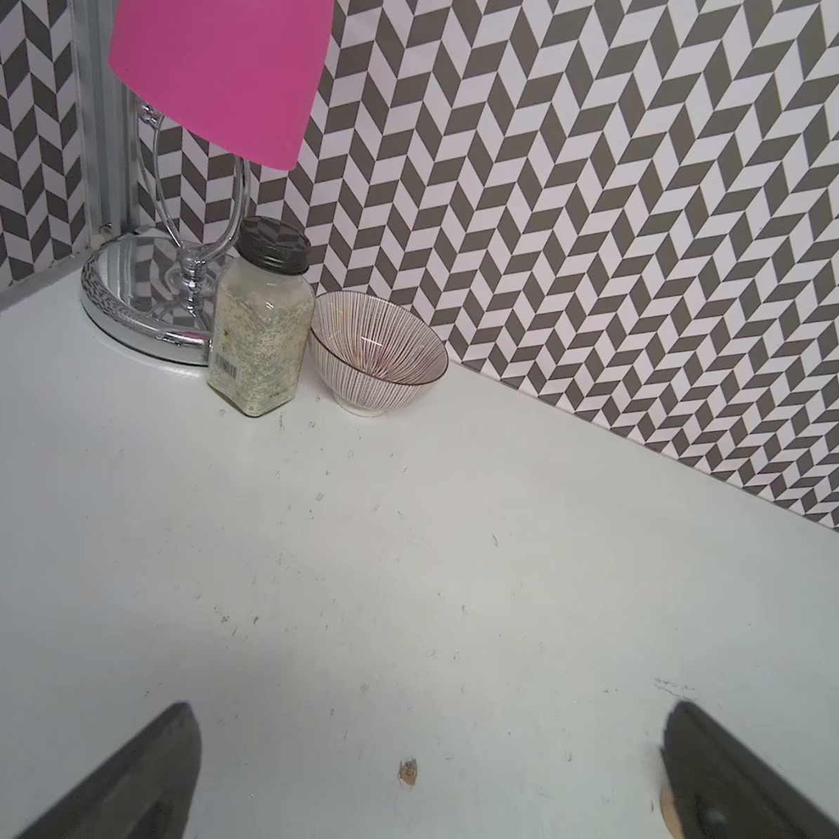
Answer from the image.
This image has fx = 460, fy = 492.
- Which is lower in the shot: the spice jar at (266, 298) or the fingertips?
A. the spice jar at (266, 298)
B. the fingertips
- B
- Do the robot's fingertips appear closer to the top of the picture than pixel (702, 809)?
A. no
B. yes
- B
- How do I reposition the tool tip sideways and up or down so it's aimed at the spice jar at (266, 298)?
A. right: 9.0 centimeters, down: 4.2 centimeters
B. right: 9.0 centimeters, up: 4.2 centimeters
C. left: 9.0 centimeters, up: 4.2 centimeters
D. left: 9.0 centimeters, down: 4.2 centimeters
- C
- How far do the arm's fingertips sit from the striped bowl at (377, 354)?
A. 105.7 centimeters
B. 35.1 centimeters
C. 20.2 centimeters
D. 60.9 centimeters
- B
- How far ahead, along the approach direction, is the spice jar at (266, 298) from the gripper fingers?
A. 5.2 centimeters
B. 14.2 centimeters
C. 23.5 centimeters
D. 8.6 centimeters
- C
